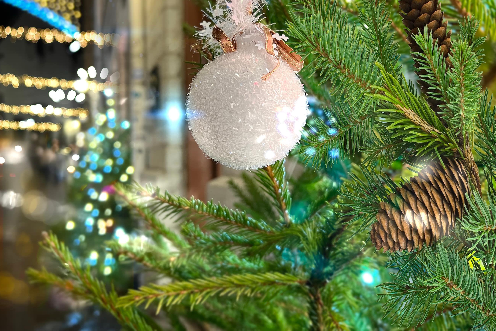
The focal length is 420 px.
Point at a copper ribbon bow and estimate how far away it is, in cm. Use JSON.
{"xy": [268, 48], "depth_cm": 28.0}
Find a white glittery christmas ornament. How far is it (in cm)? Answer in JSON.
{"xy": [246, 106], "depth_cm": 27.4}
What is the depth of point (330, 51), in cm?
24.9
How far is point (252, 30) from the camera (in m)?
0.296
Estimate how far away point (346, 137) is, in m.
0.286
